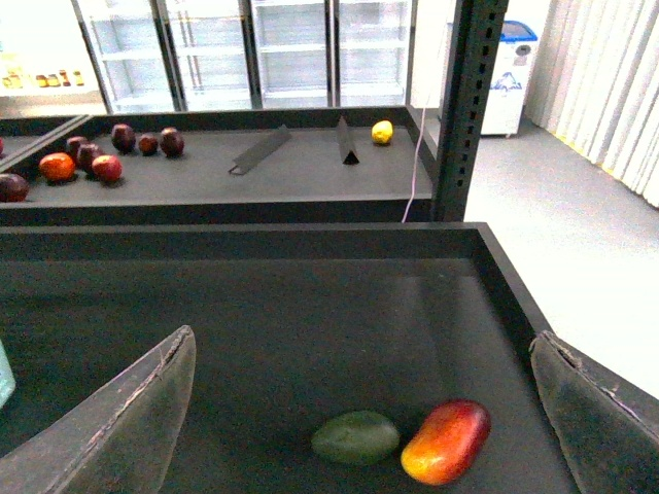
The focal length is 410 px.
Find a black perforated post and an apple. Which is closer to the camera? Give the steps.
Black perforated post: at (479, 18), depth ~ 62.2 cm
Apple: at (122, 133), depth ~ 136.2 cm
Comparison: 62.2 < 136.2
Closer: black perforated post
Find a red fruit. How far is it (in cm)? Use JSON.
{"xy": [451, 436], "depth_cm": 45.2}
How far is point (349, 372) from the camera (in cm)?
59.3
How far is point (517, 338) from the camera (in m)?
0.62
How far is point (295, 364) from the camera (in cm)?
60.6
